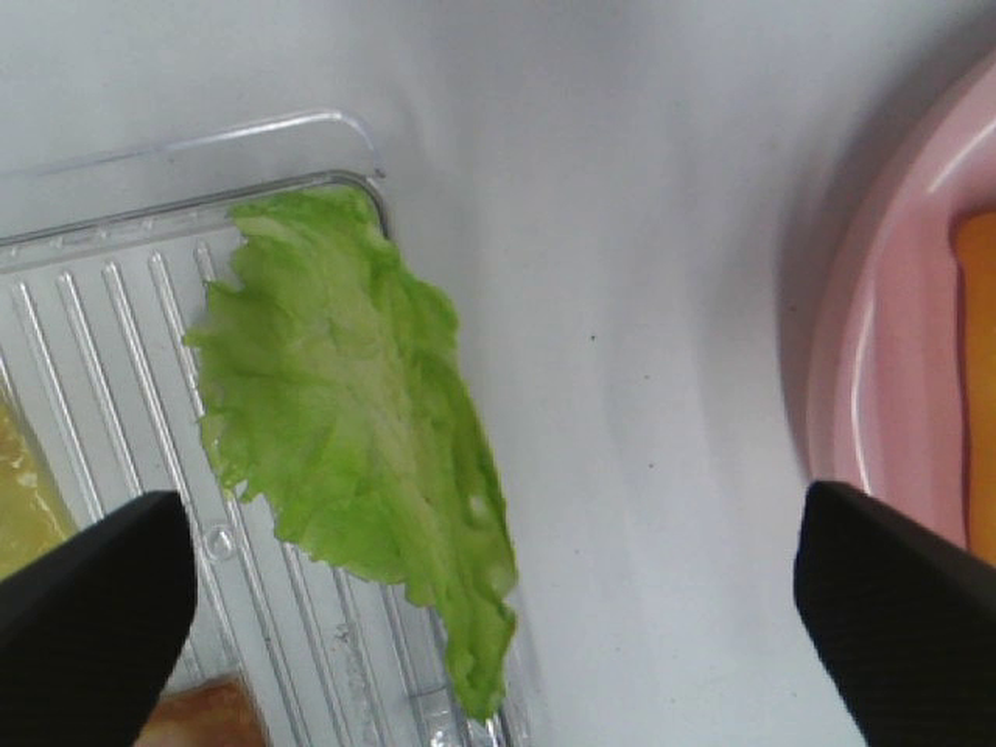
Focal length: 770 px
**Suppose the image is cut down the middle and the two halves trade places. Would the lettuce then sit in the left-hand half?**
no

**Which way should a virtual pan shift the view, right or left, so that the lettuce drifts toward the centre?**
left

